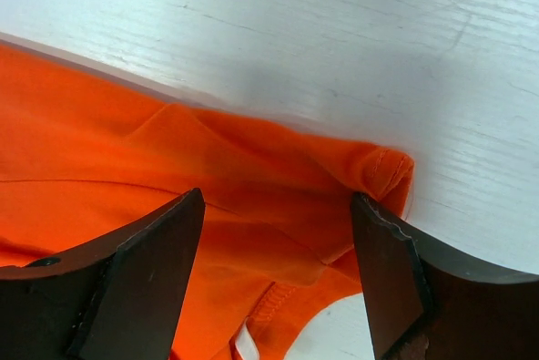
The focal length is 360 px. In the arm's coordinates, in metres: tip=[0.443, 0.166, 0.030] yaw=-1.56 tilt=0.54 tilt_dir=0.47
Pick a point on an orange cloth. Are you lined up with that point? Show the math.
Orange cloth: at (96, 152)
Going straight down, the gripper lands at: (280, 193)
Gap right in the image ≈ -0.088 m
Gap up in the image ≈ 0.012 m
Image right, in the arm's axes = (cos(yaw), sin(yaw)) = (cos(-1.56), sin(-1.56)) = (0.011, -1.000)
Image up, in the arm's axes = (-sin(yaw), cos(yaw)) = (1.000, 0.011)
Move = gap right × image right + gap up × image up = -0.088 × (0.011, -1.000) + 0.012 × (1.000, 0.011) = (0.011, 0.088) m
Target = tip + move = (0.443, 0.166) + (0.011, 0.088) = (0.454, 0.254) m
Distance to move = √(0.011² + 0.088²) = 0.089 m
Lined up (within 0.02 m)? 0.089 ≥ 0.02, so no
